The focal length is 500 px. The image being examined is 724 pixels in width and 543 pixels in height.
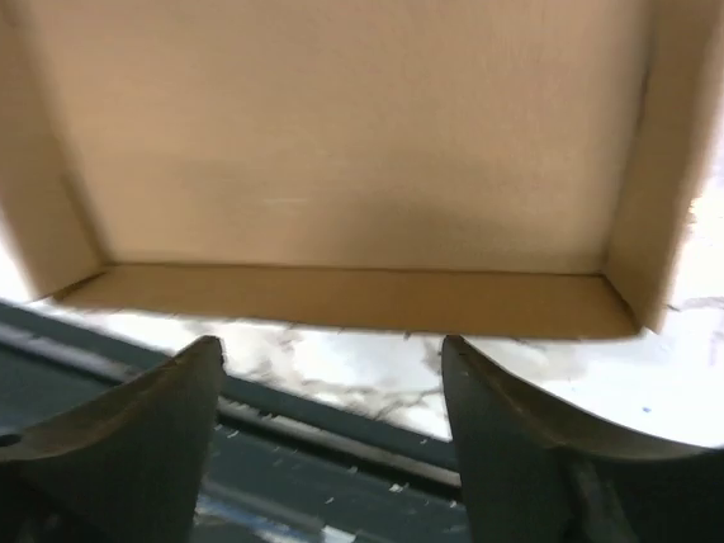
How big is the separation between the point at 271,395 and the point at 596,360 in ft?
0.430

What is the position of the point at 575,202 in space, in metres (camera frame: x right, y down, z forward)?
(0.063, -0.020, 0.148)

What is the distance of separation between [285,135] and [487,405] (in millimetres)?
107

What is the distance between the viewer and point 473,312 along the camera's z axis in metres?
0.152

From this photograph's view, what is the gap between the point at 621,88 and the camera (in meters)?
0.132

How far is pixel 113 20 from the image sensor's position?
159mm

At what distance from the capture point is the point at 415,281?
16.7 centimetres

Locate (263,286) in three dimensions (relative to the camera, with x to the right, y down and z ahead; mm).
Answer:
(-35, 5, 177)

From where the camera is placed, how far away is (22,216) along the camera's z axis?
0.172 meters

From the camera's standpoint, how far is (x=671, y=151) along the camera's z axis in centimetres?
12.5

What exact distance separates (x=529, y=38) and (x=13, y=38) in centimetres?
16.8

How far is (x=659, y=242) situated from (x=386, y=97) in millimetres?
85

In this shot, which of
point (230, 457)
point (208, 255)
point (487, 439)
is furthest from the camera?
point (230, 457)

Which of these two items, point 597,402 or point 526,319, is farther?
point 597,402

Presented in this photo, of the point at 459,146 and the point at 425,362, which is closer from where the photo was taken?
the point at 459,146

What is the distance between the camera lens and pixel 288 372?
20.8 centimetres

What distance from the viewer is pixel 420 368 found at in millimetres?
190

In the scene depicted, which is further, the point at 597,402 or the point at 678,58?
the point at 597,402

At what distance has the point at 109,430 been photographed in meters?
0.079

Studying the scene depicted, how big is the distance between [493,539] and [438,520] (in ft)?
0.483

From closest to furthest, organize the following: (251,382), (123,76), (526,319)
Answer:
(526,319) → (123,76) → (251,382)

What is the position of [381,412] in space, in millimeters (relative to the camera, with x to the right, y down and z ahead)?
(8, 58, 205)

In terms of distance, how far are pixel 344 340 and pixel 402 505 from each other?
9.2cm
